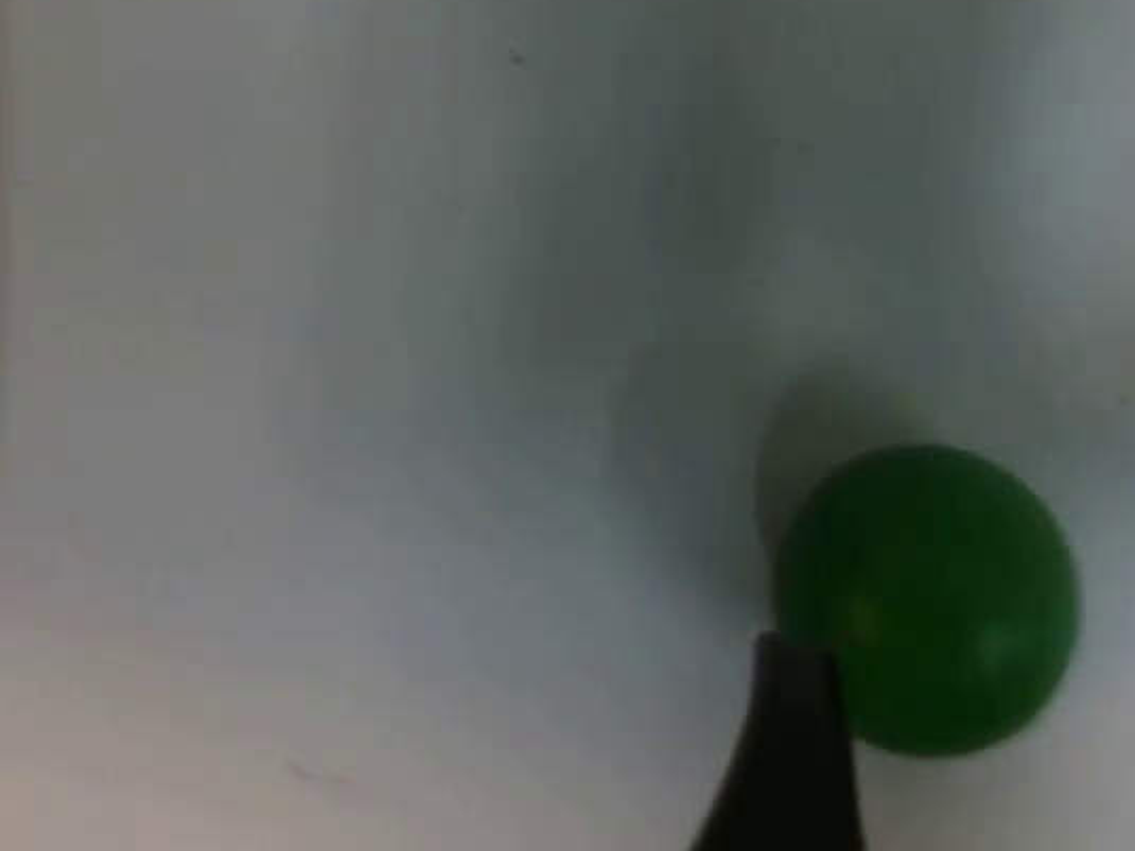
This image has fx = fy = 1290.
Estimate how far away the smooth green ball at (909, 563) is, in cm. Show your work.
Physical size ≈ 4.2 cm
Edge pixels: (840, 467), (1025, 724)
Size in the image = √((1025 - 840)² + (724 - 467)²) = 317 px
Distance = focal length × physical size / size in the image = 1290 × 4.2 / 317 = 17.1 cm
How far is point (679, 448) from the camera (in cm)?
21.2
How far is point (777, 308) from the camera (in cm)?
20.6
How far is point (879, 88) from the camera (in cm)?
19.9
